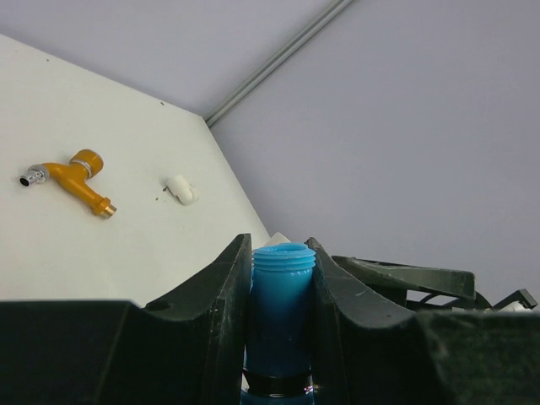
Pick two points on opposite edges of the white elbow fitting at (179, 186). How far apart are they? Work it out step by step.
Real size ≈ 6.2 cm
Edges: (171, 178), (194, 201)
Size in the image = sqrt((194 - 171)^2 + (201 - 178)^2) = 33 px
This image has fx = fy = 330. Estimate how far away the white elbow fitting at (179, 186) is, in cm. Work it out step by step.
Depth = focal length * real size / size in the image = 330 * 6.2 / 33 = 62.0 cm
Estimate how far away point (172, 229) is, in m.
0.58
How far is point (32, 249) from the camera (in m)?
0.36
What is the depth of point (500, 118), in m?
0.73
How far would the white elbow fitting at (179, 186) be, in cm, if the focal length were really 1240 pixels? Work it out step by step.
Depth = focal length * real size / size in the image = 1240 * 6.2 / 33 = 233.0 cm
